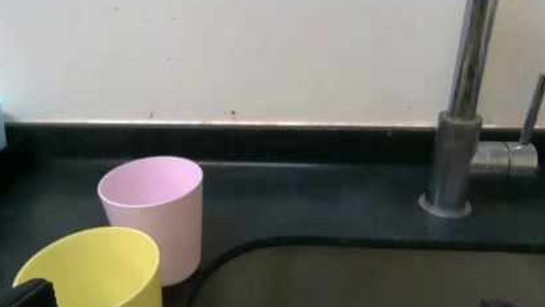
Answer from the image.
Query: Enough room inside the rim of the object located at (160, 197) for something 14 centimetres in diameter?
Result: No.
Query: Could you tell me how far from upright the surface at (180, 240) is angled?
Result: 7 degrees.
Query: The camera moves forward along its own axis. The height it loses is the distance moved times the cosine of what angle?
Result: 63 degrees.
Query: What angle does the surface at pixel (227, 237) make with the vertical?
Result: 90 degrees.
